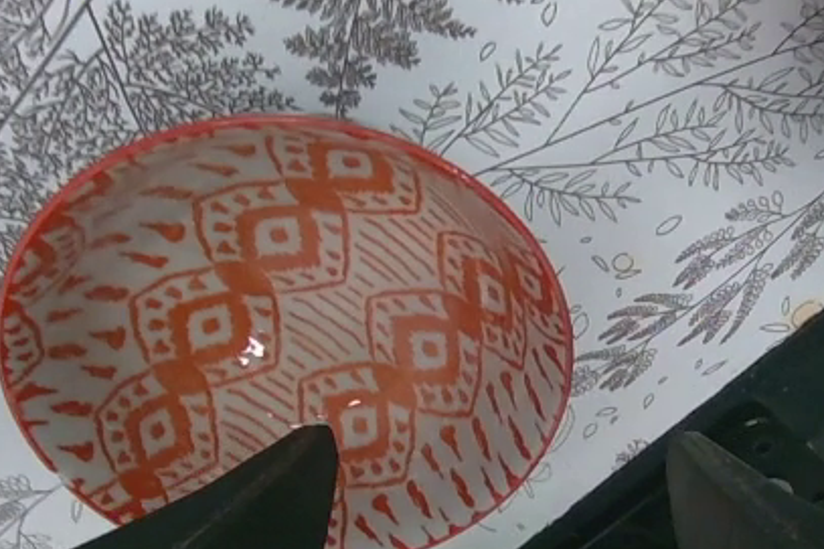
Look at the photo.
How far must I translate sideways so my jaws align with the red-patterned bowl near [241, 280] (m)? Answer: Left by 0.066 meters
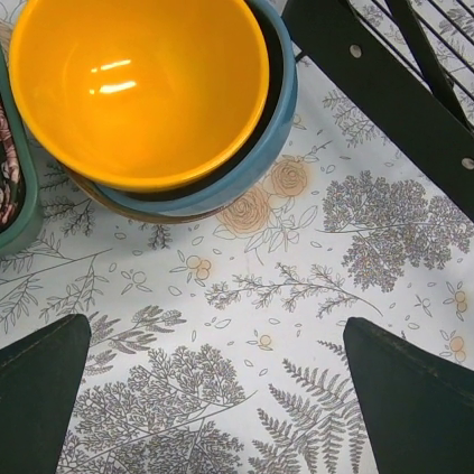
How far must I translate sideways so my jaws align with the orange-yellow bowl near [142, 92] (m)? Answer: Left by 0.037 meters
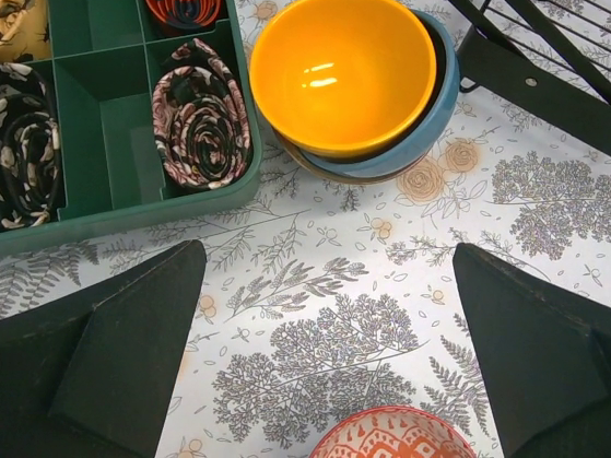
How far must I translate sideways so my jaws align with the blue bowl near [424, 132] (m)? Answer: Right by 0.053 meters
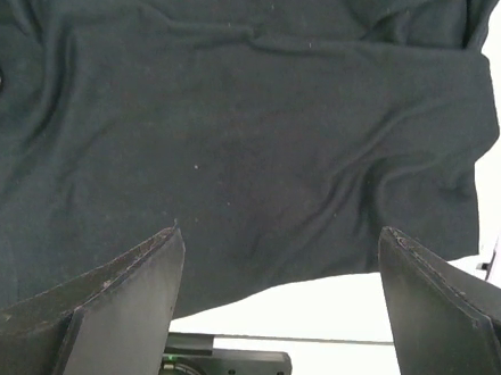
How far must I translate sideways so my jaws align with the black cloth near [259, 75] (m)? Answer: Left by 0.015 meters
